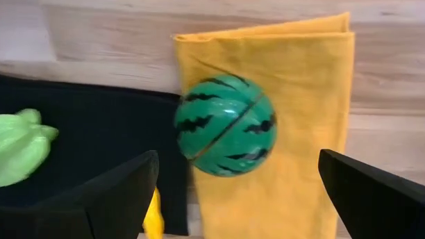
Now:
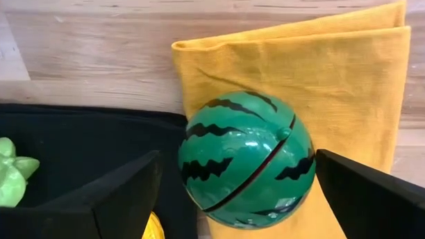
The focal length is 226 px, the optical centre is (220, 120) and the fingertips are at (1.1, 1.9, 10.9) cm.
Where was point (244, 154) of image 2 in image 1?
[222, 113]
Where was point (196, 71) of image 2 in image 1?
[191, 58]
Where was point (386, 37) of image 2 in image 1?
[336, 39]
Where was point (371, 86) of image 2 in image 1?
[326, 77]
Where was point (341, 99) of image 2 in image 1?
[302, 86]
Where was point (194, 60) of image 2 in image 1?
[189, 49]
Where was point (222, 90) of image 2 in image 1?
[211, 74]
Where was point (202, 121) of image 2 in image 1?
[193, 91]
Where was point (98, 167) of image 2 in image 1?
[109, 136]
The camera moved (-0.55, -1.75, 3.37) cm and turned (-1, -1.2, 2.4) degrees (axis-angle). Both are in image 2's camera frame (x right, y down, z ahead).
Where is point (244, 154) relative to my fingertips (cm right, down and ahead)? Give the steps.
In image 1: (222, 113)
Lens distortion: small
Corrected for the turn = (222, 113) rotated by (1, 1.2, -2.4) degrees = (226, 109)
Disparity in y = 109 − 154 = -45 px
Pixels from centre = 109 − 120 = -11 px
Depth = (focal length × move down − pixels from centre × move ahead) ÷ disparity = (226 × (-1.75) − (-11) × 3.37) ÷ (-45) = (-395.5 − (-37.07)) ÷ (-45) = -358.43 ÷ (-45) = 8.0 cm
Right of the camera = (x − centre x) × depth ÷ focal length = (244 − 220) × 8.0 ÷ 226 = 0.8 cm
Down from the camera = (y − centre y) × depth ÷ focal length = (154 − 120) × 8.0 ÷ 226 = 1.2 cm
Offset = (right, down, depth) − fingertips = (0.8, 1.2, 8.0) − (1.1, 1.9, 10.9) = (-0.3, -0.7, -2.9) cm
Would the fingertips close on that exact spot? maybe
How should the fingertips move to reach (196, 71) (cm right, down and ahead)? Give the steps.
In image 1: (191, 58)
Lens distortion: small
Corrected for the turn = (191, 58) rotated by (1, 1.2, -2.4) degrees = (193, 55)
Disparity in y = 55 − 71 = -16 px
Pixels from centre = 55 − 120 = -65 px
Depth = (focal length × move down − pixels from centre × move ahead) ÷ disparity = (226 × (-1.75) − (-65) × 3.37) ÷ (-16) = (-395.5 − (-219.05)) ÷ (-16) = -176.45 ÷ (-16) = 11.0 cm
Right of the camera = (x − centre x) × depth ÷ focal length = (196 − 220) × 11.0 ÷ 226 = -1.2 cm
Down from the camera = (y − centre y) × depth ÷ focal length = (71 − 120) × 11.0 ÷ 226 = -2.4 cm
Offset = (right, down, depth) − fingertips = (-1.2, -2.4, 11.0) − (1.1, 1.9, 10.9) = (-2.3, -4.3, 0.1) cm
Would the fingertips close on that exact spot? no
